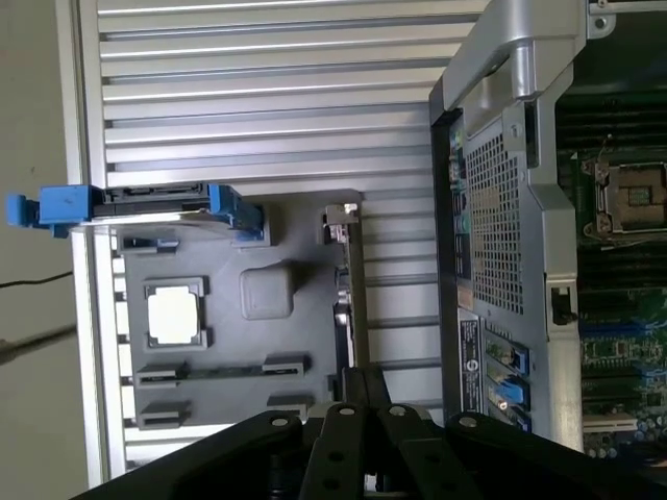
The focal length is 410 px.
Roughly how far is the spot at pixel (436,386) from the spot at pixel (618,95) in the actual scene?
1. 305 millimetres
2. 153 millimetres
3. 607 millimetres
1. 305 millimetres
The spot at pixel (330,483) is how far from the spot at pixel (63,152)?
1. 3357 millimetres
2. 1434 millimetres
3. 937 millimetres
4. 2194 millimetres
2. 1434 millimetres
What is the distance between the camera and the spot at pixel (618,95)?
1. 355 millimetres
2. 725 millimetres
1. 355 millimetres
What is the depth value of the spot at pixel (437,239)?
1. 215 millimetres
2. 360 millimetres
2. 360 millimetres
